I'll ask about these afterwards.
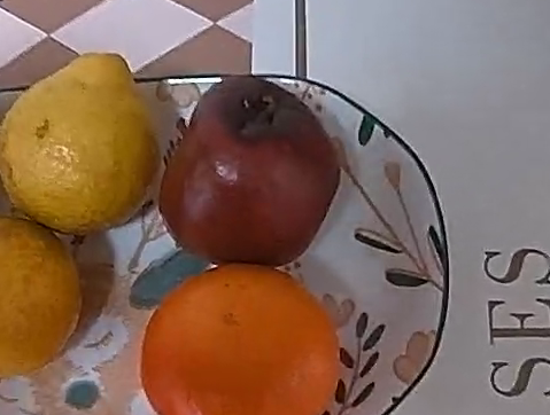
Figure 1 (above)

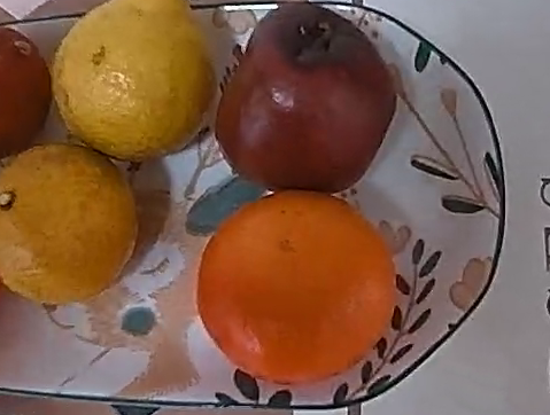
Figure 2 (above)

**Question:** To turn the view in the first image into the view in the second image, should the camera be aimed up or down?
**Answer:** down

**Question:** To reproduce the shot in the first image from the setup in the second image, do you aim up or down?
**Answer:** up

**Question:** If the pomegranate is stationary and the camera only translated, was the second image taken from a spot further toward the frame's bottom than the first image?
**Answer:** yes

